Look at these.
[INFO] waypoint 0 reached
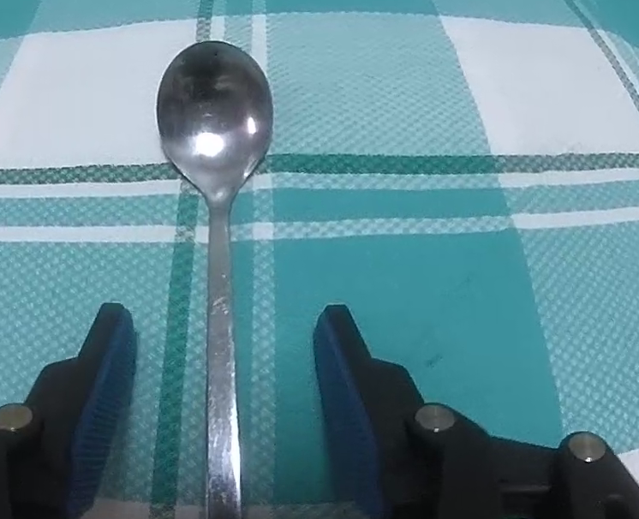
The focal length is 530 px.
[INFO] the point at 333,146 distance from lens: 16.0cm
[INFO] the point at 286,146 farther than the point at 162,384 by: 3.8cm
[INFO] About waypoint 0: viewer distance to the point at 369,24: 19.2cm
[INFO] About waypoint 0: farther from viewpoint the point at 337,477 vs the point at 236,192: The point at 236,192
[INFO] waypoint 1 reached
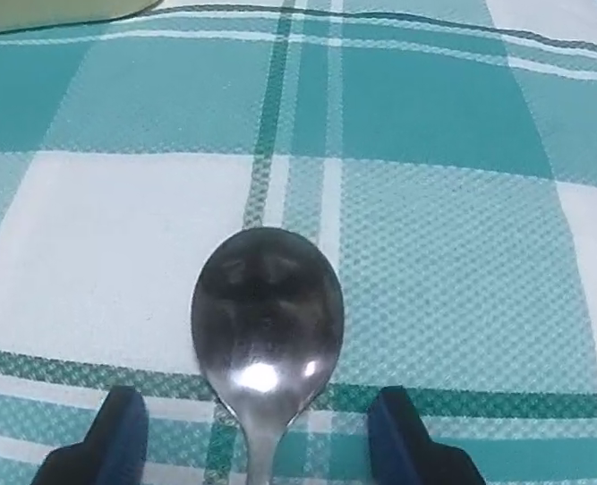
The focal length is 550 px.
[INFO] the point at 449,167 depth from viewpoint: 17.1cm
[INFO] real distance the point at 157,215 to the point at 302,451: 7.9cm
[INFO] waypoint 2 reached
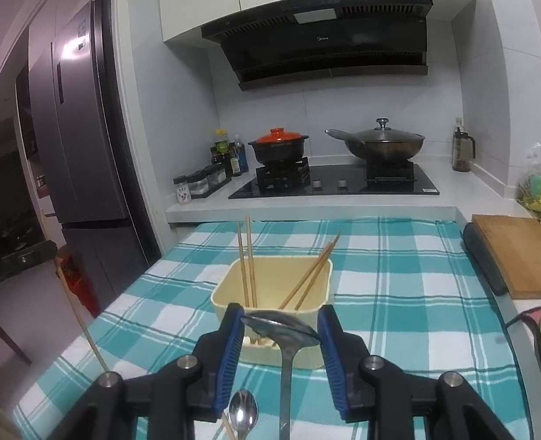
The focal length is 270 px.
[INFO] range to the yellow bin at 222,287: 38.7cm
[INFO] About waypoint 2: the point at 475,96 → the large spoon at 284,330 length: 119.6cm
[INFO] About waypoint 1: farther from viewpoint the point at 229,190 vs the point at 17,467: The point at 229,190
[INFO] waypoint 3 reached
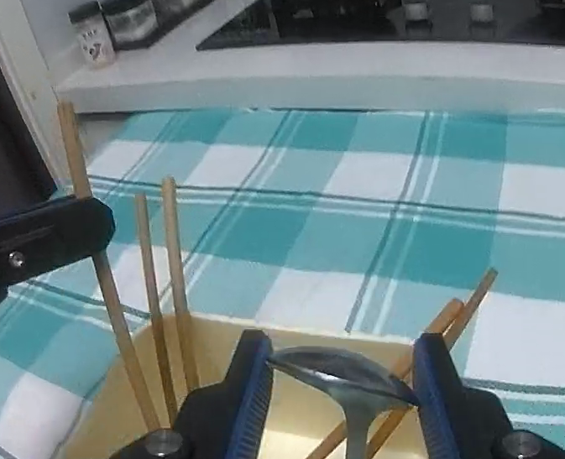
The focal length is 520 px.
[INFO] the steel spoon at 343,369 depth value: 11.8cm
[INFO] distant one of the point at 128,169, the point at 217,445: The point at 128,169
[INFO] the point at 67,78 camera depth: 80.5cm
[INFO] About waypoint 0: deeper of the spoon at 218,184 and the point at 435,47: The point at 435,47
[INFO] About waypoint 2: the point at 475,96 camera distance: 77.5cm
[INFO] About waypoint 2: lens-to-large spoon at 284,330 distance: 11.5cm
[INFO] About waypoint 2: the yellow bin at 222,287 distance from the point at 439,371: 34.7cm
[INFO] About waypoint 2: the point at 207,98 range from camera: 126.6cm
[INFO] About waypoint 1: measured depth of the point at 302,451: 11.6cm
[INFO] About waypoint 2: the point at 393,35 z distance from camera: 80.5cm
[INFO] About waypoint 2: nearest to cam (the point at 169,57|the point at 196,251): The point at 196,251
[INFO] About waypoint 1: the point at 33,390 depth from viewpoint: 12.1cm
